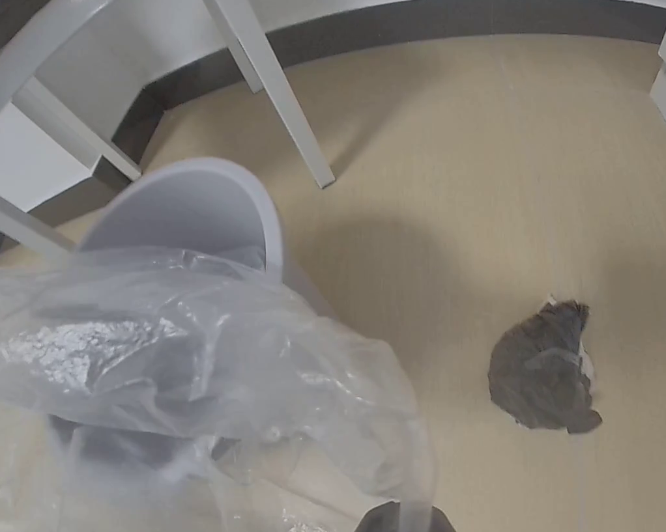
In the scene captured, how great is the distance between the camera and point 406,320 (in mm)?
386

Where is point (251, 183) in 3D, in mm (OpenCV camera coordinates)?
(-51, -51, 213)

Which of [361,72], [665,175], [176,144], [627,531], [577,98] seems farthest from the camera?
[176,144]

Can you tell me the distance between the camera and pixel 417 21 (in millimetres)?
615

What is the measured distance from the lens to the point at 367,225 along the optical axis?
0.466 m

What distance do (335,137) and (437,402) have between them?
1.474ft

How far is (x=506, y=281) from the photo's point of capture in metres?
0.366

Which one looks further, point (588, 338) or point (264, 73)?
point (264, 73)

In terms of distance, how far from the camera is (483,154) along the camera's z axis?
461mm

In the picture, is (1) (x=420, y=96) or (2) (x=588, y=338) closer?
(2) (x=588, y=338)

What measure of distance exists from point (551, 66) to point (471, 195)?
36.4cm

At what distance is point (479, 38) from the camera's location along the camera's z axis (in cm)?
60.7

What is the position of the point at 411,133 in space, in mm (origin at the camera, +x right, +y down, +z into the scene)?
(118, -213, 522)

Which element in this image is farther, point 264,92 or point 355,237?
point 264,92

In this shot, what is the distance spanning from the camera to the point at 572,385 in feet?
0.557

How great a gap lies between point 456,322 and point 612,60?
2.086 ft

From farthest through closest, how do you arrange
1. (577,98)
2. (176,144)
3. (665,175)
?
(176,144)
(577,98)
(665,175)

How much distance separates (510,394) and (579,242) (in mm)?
274

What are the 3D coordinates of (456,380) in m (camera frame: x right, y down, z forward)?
(0.133, 0.123, 0.335)

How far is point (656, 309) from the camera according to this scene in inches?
11.18

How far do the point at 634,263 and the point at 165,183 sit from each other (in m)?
0.506

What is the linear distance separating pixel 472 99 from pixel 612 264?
0.354 meters

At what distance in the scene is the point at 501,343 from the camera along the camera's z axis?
0.243m
